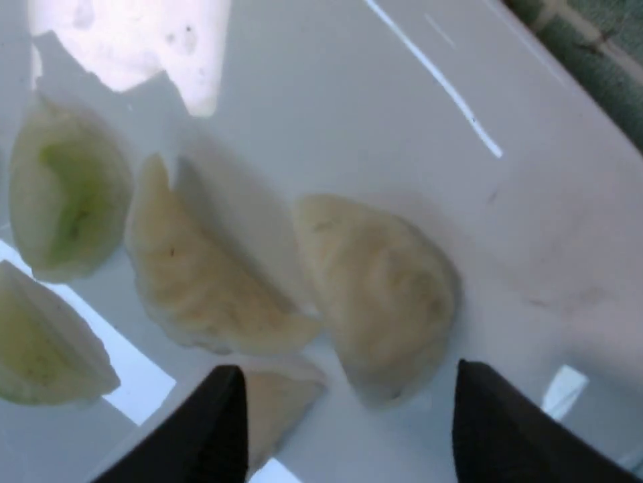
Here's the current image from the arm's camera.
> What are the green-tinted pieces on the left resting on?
a shiny whitish surface
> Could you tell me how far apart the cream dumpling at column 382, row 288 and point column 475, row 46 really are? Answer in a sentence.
That's roughly 2.2 inches.
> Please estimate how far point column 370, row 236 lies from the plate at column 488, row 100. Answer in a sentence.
It comes to 1.6 inches.
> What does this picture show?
Several pale dumplings, some with a green tint, lie on a shiny whitish surface, with two dark gripper fingers at the bottom edge.
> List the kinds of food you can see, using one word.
dumplings
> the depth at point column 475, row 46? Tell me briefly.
Maybe 4.9 inches.
